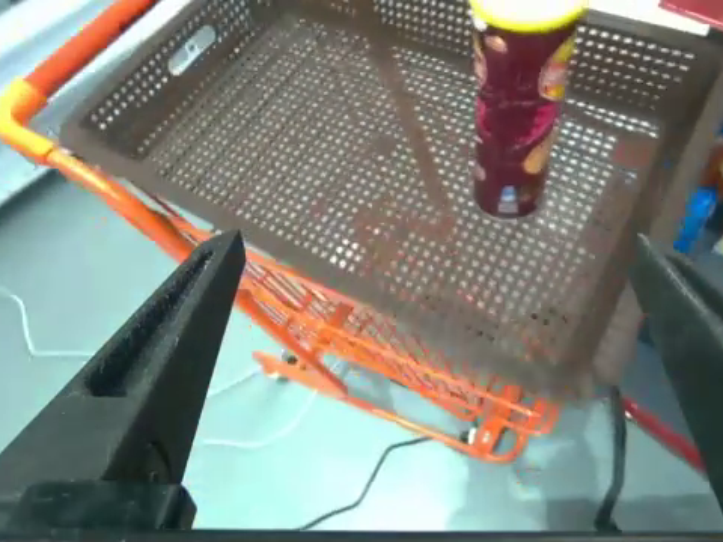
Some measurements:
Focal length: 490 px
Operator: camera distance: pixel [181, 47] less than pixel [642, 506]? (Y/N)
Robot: Y
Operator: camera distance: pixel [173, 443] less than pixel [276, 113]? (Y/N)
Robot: Y
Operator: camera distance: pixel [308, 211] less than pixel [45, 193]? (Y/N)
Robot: Y
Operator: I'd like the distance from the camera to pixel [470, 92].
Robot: Depth: 53.5cm.
